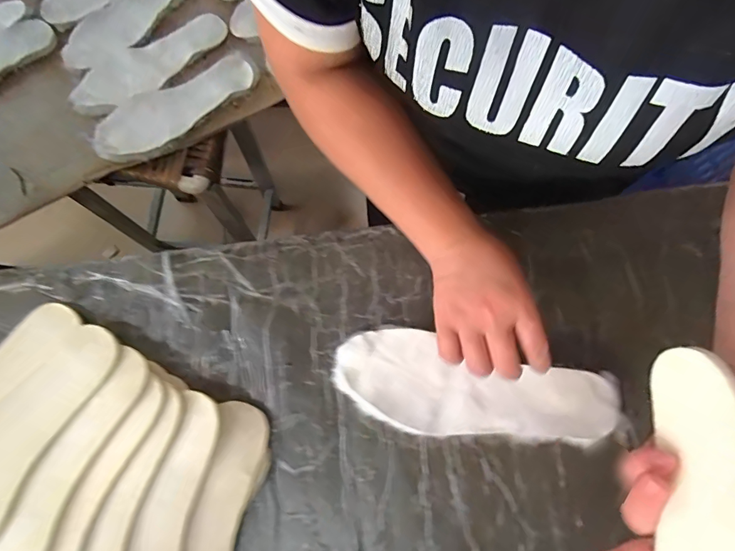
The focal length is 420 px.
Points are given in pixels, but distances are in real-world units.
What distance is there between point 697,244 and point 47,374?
2.189ft

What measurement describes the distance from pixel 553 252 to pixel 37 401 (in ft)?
1.713

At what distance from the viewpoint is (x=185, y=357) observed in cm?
41.2

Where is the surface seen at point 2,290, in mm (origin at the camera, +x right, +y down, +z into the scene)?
(-363, 15, 417)

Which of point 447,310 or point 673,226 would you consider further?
point 673,226

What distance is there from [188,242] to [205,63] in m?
0.642

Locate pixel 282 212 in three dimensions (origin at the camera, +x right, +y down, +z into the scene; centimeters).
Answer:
(-24.9, -18.4, 122.8)

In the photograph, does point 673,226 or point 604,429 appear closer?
point 604,429

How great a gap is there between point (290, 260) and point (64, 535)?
300 mm

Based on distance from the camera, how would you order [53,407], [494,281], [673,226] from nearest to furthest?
[494,281]
[53,407]
[673,226]

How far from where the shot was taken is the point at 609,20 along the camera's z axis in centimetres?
20.1

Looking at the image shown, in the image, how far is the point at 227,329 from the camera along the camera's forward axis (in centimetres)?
42.2

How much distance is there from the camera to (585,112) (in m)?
0.252

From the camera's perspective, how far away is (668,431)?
0.256 meters

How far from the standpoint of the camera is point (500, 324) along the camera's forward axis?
335mm

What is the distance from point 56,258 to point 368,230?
3.228 feet

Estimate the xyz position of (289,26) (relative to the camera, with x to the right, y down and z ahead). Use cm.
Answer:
(-5.4, -17.3, 29.2)

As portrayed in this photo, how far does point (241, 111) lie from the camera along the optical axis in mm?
692

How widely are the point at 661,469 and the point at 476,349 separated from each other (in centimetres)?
14.0

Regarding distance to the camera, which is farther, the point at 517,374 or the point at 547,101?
the point at 517,374

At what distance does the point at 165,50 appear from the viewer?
68.7 centimetres

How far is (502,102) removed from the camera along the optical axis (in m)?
0.270

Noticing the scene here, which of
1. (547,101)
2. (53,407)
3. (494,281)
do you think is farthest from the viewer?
(53,407)
